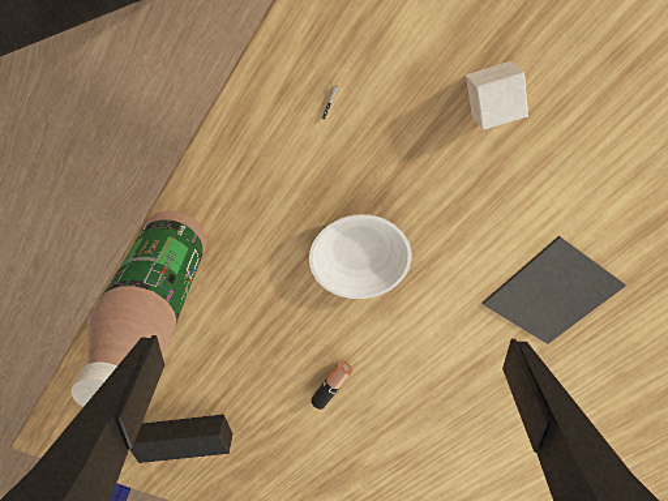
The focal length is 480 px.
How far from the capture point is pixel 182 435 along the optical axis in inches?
21.61

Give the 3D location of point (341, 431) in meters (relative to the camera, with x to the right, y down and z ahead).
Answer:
(0.009, 0.222, 0.585)

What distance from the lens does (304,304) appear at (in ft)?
1.539

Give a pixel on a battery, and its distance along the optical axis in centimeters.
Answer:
(332,385), 51.1 centimeters

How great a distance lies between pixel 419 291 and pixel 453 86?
19.5cm

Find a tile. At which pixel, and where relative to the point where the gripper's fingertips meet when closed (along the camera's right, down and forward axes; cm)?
[553,291], offset (21.2, 1.0, 31.7)

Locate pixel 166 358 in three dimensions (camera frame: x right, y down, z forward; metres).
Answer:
(-0.180, 0.115, 0.510)

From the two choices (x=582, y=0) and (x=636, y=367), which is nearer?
(x=582, y=0)

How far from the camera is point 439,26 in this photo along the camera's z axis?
32.8cm

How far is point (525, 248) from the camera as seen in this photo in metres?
0.433

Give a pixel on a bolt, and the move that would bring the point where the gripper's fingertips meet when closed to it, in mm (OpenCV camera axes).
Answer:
(330, 101), offset (-2, -141, 211)

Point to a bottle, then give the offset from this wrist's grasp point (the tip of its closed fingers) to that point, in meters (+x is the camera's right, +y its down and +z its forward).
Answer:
(142, 296), offset (-0.128, 0.001, 0.177)

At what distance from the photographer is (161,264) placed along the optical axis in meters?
0.349

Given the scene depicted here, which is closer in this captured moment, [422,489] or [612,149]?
[612,149]

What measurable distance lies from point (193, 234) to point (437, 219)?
210 mm

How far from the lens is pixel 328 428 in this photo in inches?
22.91

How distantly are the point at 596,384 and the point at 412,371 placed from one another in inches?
8.38

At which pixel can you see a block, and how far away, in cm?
[497, 94], 32.3 cm

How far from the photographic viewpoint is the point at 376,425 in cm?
58.0

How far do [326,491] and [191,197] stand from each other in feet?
1.556

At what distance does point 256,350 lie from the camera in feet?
1.655

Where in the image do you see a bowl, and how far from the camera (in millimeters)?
(360, 256), 432 millimeters

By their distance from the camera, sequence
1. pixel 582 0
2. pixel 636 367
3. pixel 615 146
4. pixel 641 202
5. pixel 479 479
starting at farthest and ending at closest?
pixel 479 479
pixel 636 367
pixel 641 202
pixel 615 146
pixel 582 0
